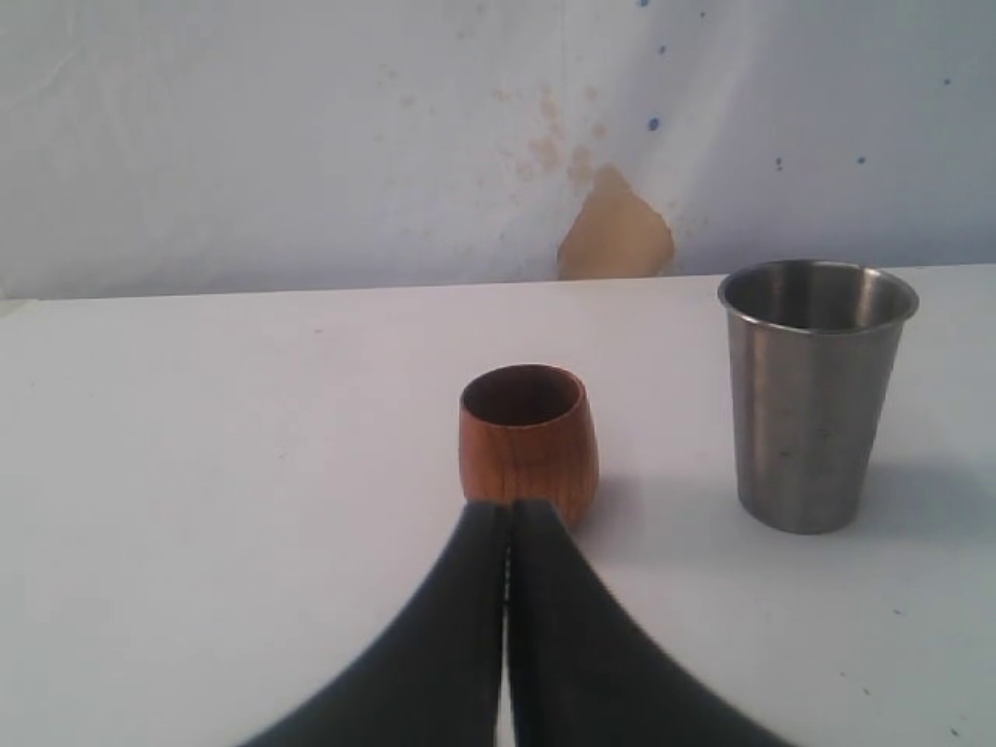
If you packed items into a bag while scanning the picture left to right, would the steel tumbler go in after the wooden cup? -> yes
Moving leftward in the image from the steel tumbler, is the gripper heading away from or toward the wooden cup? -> toward
